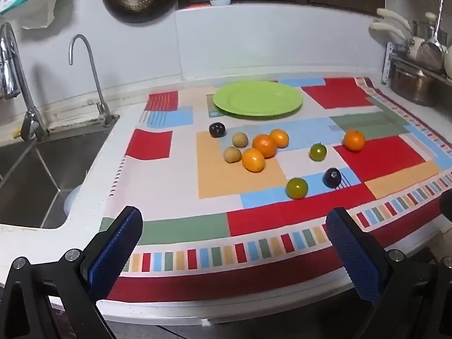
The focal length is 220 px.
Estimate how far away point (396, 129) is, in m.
0.416
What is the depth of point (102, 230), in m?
0.235
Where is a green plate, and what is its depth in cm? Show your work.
Location: (251, 97)
Edges: (212, 98), (302, 98)
Span in pixels = 302 - 212 = 90 px
Physical span: about 21.9 cm
Depth = focal length * physical span / span in pixels = 220 * 21.9 / 90 = 53.5 cm
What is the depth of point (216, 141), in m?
0.411
